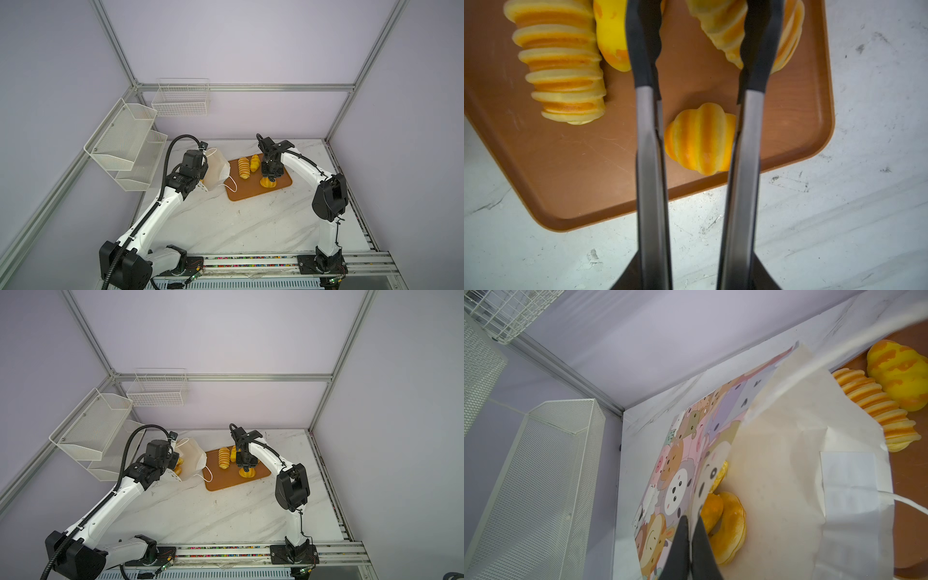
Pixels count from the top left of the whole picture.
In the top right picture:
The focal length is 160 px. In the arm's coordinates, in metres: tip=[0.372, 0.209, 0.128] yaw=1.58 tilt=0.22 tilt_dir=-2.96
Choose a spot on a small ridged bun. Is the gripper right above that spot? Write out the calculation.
Small ridged bun: at (700, 139)
Going straight down, the gripper lands at: (694, 160)
Gap right in the image ≈ 0.005 m
Gap up in the image ≈ 0.038 m
Image right, in the arm's axes = (cos(yaw), sin(yaw)) = (cos(1.58), sin(1.58)) = (-0.009, 1.000)
Image up, in the arm's axes = (-sin(yaw), cos(yaw)) = (-1.000, -0.009)
Move = gap right × image right + gap up × image up = 0.005 × (-0.009, 1.000) + 0.038 × (-1.000, -0.009) = (-0.038, 0.005) m
Goal = tip + move = (0.372, 0.209) + (-0.038, 0.005) = (0.334, 0.214) m
Length of the move = √((-0.038)² + 0.005²) = 0.038 m
Lined up (within 0.02 m)? 0.038 ≥ 0.02, so no
